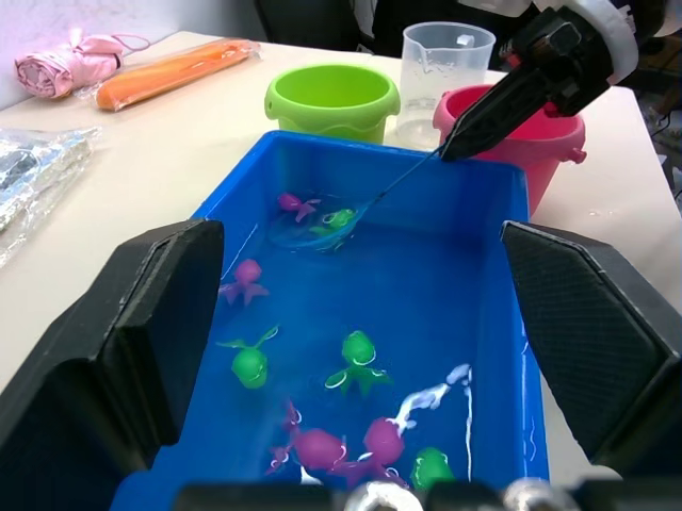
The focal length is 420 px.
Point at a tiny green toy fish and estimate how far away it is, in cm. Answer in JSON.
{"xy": [358, 351], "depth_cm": 24.1}
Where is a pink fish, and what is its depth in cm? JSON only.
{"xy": [290, 202], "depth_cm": 34.9}
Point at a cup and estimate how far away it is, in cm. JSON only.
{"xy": [445, 55], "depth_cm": 42.1}
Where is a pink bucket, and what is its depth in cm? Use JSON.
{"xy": [546, 143], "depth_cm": 27.4}
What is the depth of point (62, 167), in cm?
45.3
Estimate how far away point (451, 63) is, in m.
0.427
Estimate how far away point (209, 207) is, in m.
0.256
